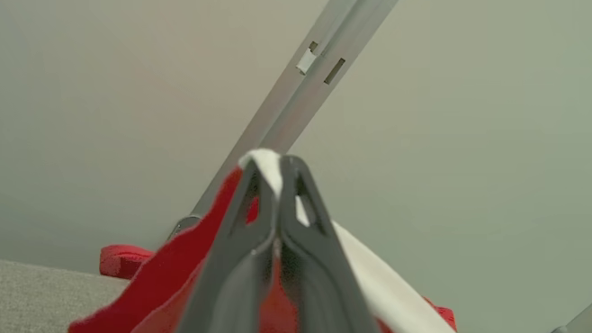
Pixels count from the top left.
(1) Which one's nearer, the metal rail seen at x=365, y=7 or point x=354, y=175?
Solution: metal rail seen at x=365, y=7
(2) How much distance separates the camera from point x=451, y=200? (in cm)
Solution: 69.6
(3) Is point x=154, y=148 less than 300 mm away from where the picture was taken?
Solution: nope
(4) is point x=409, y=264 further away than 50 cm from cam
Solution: yep
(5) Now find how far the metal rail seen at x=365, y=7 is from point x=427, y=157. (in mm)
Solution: 248
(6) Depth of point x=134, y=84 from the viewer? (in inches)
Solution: 17.0
